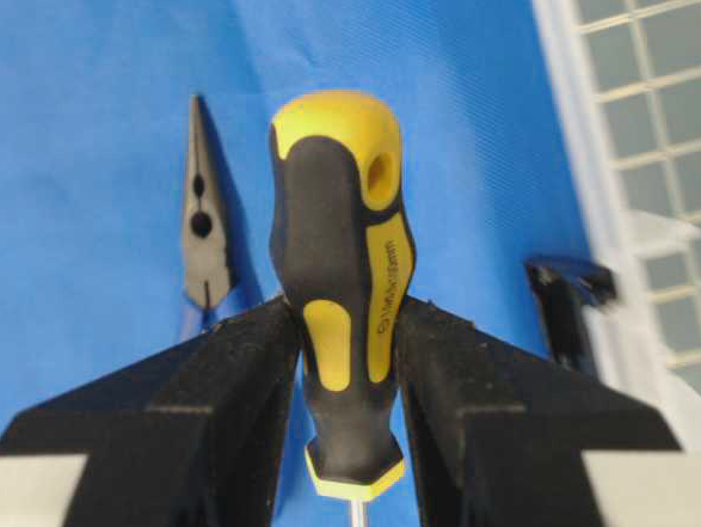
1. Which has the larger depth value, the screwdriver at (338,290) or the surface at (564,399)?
the screwdriver at (338,290)
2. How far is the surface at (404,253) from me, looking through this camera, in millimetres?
127mm
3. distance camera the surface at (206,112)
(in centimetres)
27.6cm
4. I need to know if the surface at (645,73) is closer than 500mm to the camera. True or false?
true
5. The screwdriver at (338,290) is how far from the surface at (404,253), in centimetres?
1.3cm
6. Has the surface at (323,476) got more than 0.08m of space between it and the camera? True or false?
true
